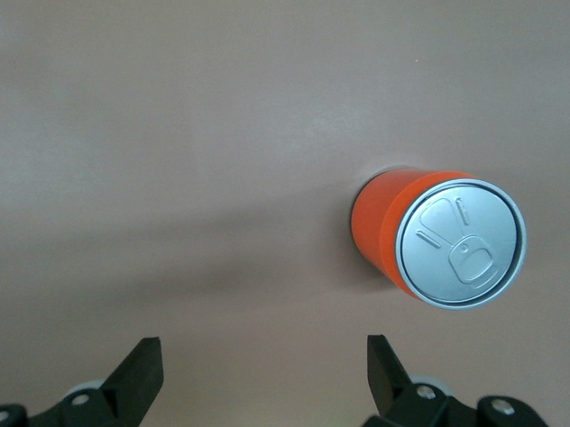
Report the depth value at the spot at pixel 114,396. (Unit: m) 0.114 meters
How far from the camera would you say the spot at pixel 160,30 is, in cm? 56.2 centimeters
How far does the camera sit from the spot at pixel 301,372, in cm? 66.5 centimeters
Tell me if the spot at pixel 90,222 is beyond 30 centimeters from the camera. yes
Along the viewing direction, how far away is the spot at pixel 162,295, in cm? 63.2 centimeters
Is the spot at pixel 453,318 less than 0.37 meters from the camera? no
